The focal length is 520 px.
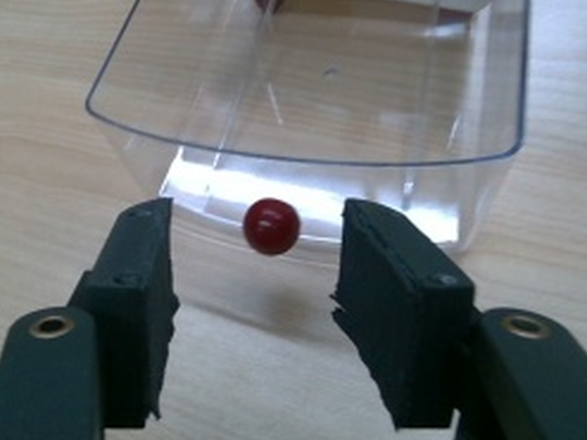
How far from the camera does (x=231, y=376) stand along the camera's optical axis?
163mm

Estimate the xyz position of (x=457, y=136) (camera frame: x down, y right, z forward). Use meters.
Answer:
(-0.033, 0.064, 0.217)

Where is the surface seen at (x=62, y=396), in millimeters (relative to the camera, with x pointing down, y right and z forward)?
(19, -25, 54)

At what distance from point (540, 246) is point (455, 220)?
0.028m

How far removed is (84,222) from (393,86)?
146mm

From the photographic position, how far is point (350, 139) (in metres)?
0.220

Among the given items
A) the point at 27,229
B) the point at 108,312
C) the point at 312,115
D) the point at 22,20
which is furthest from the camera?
the point at 22,20

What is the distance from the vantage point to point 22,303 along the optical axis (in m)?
0.180

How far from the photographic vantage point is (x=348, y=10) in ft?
0.896

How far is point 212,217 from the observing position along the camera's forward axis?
20.0 cm

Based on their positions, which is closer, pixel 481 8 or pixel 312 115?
pixel 312 115

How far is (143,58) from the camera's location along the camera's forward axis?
0.688 ft

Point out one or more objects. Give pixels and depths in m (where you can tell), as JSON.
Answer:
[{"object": "clear drawer", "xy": [329, 67]}, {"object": "red knob", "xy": [272, 224], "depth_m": 0.152}]

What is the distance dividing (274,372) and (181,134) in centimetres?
11.7

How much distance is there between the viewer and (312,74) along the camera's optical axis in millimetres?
245

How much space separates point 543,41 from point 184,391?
8.53 inches

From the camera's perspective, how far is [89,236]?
197mm

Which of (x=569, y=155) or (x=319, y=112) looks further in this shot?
(x=319, y=112)
